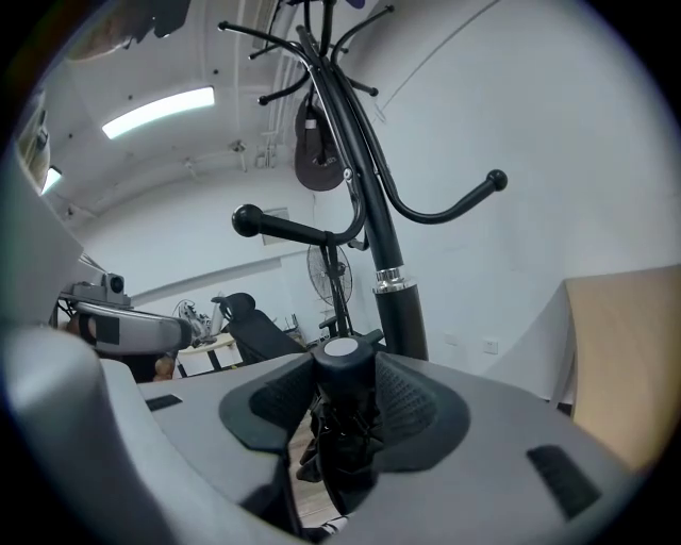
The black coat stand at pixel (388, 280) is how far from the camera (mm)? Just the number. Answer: 165
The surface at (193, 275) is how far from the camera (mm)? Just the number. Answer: 2002
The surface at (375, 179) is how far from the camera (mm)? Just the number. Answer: 160
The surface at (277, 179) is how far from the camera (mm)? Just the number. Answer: 2672
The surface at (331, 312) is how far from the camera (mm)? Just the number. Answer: 2923
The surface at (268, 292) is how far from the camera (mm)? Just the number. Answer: 2529
